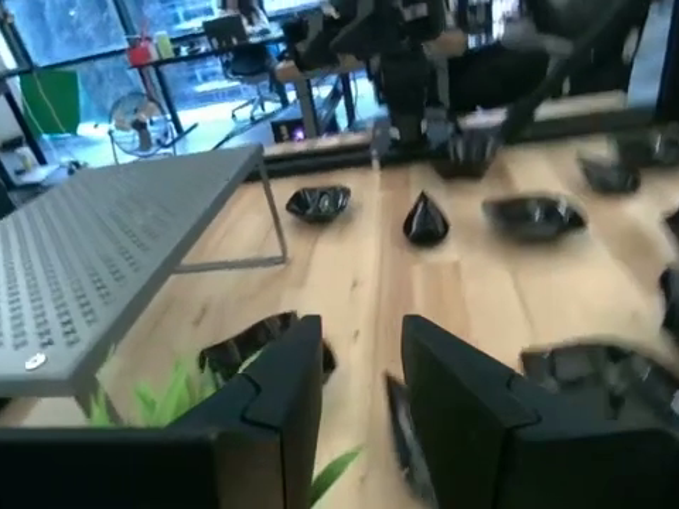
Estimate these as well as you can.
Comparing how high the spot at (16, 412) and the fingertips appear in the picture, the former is lower.
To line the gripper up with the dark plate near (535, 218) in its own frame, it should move 20.2 cm to the right and 6.3 cm down.
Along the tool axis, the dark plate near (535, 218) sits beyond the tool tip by 34.9 cm.
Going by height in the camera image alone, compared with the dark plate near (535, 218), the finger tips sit lower.
